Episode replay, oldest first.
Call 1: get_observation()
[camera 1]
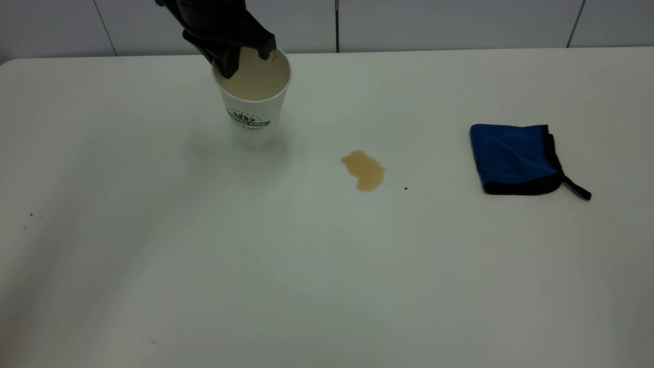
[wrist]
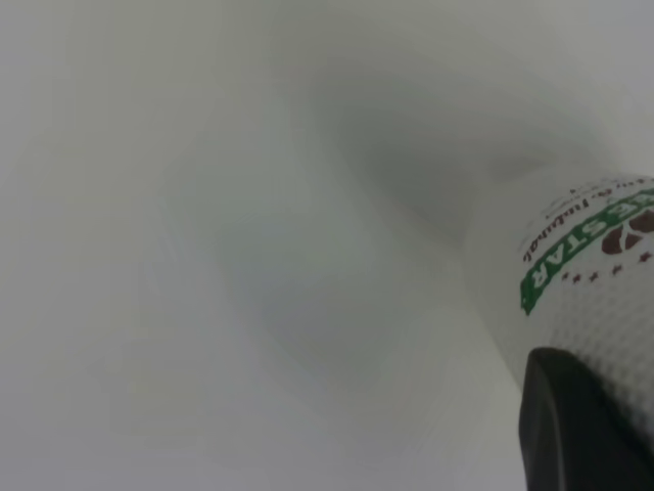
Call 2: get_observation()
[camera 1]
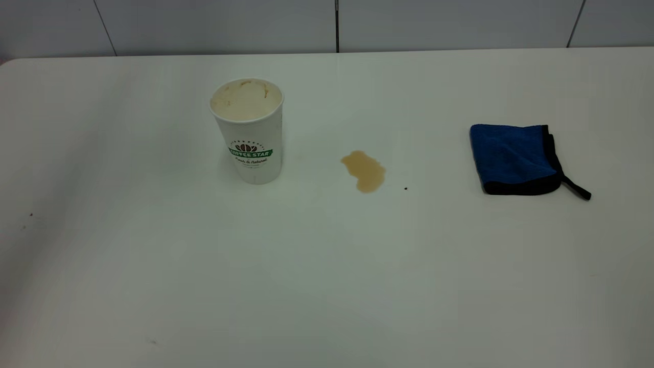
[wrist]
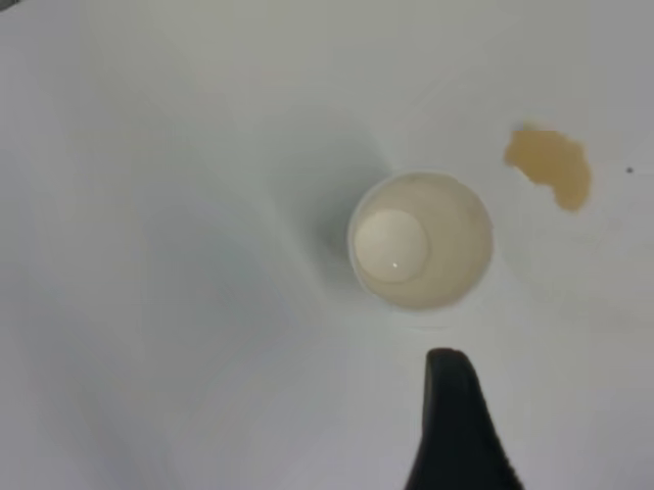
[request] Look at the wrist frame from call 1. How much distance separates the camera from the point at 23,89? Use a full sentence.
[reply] From the look of it, the point at 23,89 is 310 mm from the camera.
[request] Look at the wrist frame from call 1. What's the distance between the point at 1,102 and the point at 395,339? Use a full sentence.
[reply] The point at 1,102 and the point at 395,339 sit about 225 mm from each other.
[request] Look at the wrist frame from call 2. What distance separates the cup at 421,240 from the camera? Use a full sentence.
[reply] The cup at 421,240 appears at a camera distance of 496 mm.
